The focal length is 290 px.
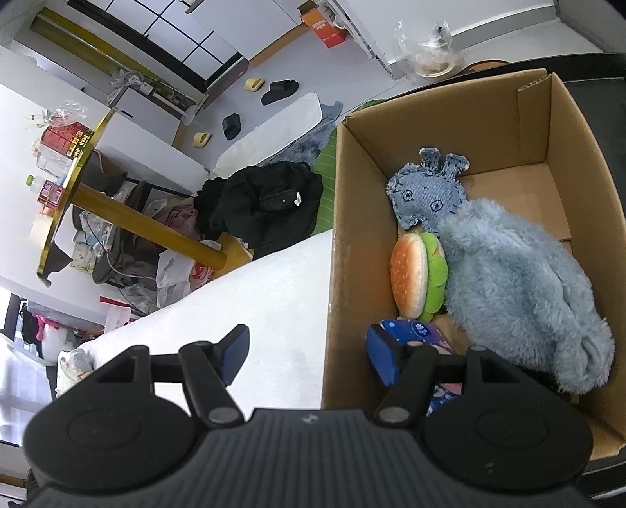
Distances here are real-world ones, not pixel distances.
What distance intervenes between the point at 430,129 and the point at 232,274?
0.901 feet

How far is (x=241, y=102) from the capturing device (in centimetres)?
167.4

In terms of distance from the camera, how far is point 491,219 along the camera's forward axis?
11.8cm

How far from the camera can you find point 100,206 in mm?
696

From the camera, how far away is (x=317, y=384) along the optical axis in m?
0.233

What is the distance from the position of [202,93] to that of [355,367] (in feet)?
9.662

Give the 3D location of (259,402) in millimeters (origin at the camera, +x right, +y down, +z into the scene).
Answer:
(-50, 143, 264)

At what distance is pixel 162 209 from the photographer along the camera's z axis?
1263 mm

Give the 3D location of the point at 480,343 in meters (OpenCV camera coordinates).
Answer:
(0.086, 0.042, 0.123)

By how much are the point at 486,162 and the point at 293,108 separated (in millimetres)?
1259

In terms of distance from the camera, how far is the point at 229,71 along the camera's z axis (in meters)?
2.182

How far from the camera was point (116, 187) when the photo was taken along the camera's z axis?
108.1cm

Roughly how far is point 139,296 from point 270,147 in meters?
0.916

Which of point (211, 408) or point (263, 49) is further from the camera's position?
point (263, 49)

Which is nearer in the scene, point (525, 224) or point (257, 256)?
point (525, 224)

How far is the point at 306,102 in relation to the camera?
119.4 centimetres

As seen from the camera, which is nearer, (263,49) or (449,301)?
(449,301)
